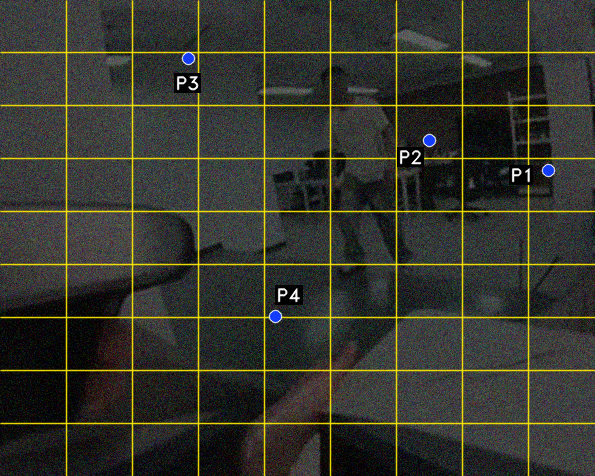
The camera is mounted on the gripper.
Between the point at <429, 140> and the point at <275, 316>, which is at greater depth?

point at <429, 140>

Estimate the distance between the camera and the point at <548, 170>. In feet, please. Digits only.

18.0

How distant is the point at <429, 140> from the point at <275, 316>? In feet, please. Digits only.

18.6

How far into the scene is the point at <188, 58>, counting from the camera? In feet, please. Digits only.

12.7

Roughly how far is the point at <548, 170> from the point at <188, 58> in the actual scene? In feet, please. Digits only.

20.2

